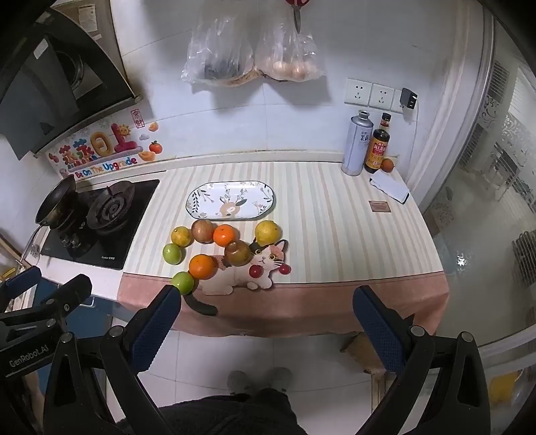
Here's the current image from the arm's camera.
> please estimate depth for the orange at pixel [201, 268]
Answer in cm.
47.2 cm.
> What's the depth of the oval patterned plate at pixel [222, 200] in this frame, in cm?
65.1 cm.
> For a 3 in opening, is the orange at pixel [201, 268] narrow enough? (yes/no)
Yes.
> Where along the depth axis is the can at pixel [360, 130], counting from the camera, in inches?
21.9 in.
